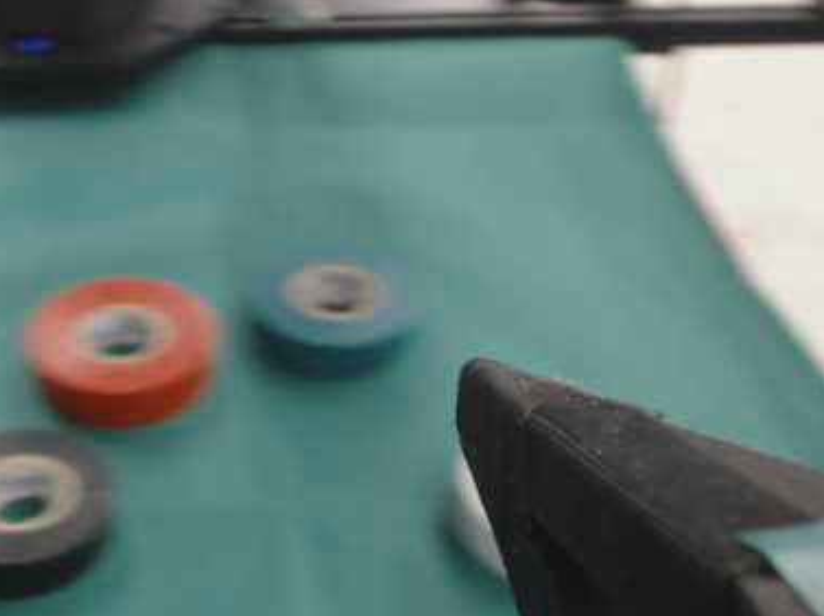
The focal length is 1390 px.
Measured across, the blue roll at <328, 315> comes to 66 mm.
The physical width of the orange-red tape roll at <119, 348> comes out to 75 mm.
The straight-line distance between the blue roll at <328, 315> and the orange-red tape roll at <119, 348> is 89 mm.
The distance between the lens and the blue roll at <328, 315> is 584 mm.
